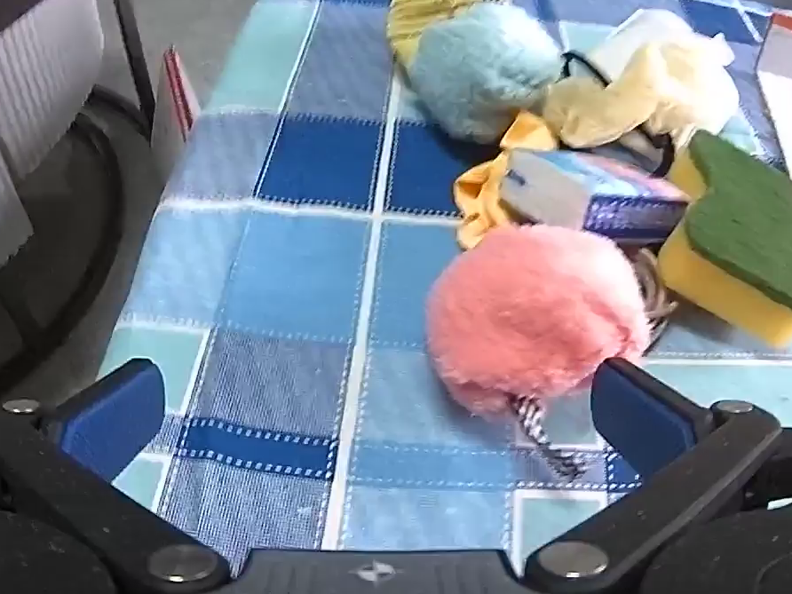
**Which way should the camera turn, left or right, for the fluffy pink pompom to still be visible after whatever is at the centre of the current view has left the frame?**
right

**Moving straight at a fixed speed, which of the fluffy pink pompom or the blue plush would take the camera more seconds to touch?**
the blue plush

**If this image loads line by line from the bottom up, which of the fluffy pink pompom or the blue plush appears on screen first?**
the fluffy pink pompom

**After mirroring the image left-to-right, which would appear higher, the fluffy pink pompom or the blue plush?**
the blue plush

